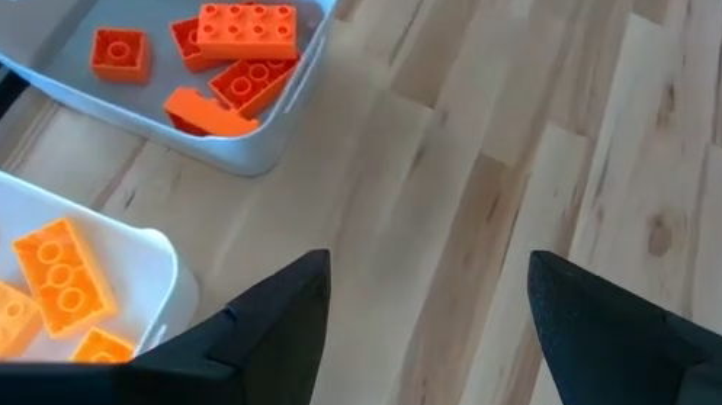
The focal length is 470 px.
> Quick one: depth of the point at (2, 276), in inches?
The point at (2, 276) sits about 12.1 inches away.
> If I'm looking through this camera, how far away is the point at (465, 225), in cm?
It's roughly 33.6 centimeters from the lens.
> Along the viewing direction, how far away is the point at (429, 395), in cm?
Its depth is about 30.1 centimeters.
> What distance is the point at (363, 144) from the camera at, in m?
Looks like 0.351 meters.
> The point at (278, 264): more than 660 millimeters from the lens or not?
No.
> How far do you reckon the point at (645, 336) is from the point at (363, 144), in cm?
They're about 29.5 centimeters apart.
